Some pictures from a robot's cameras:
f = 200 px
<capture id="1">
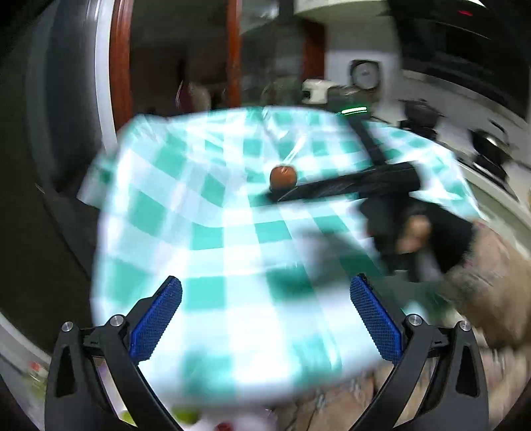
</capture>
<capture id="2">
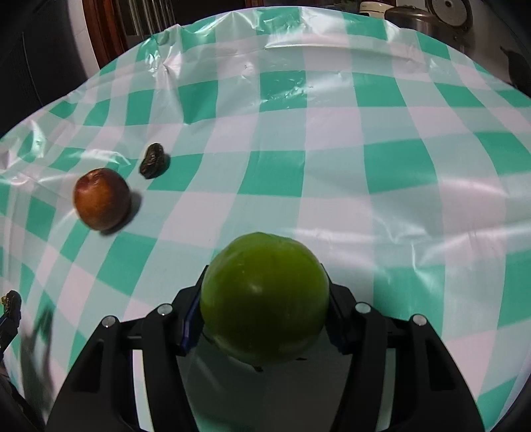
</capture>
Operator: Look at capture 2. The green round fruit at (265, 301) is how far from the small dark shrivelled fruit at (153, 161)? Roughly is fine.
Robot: Approx. 8 in
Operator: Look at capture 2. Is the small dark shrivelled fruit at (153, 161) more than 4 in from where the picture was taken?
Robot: Yes
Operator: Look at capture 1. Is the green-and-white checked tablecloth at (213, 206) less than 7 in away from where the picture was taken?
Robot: No
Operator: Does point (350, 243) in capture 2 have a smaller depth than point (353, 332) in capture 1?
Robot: Yes
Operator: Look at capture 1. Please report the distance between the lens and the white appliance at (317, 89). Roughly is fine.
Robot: Approx. 46 in
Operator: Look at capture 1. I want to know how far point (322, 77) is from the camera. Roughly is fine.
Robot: Approx. 55 in
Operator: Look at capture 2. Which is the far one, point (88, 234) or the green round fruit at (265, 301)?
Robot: Point (88, 234)
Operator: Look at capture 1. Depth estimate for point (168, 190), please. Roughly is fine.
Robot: Approx. 13 in
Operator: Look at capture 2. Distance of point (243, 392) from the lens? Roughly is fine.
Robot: Approx. 3 in
